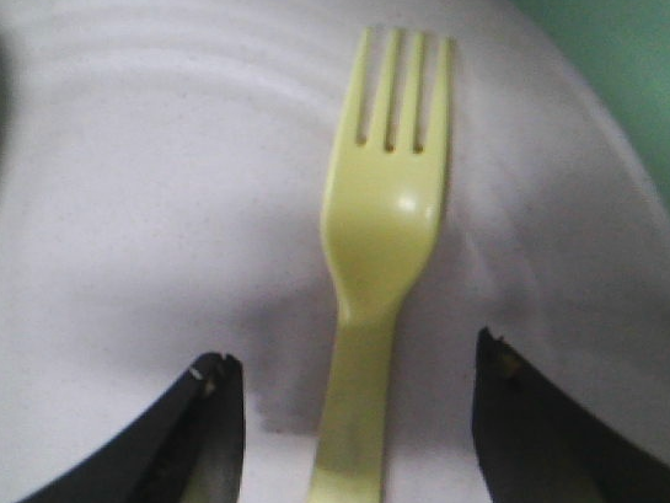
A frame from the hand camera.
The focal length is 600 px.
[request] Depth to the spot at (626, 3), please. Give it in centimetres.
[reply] 12.5 cm
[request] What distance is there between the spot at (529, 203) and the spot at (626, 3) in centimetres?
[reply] 4.6 cm
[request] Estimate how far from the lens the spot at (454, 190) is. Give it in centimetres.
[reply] 13.2 cm
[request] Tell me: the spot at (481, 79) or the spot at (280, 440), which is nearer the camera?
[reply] The spot at (481, 79)
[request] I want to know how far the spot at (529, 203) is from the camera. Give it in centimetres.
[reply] 12.9 cm
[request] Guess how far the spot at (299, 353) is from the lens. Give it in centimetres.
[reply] 14.3 cm
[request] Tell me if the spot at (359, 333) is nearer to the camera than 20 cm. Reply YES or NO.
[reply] YES
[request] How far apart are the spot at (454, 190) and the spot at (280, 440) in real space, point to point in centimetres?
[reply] 7.2 cm
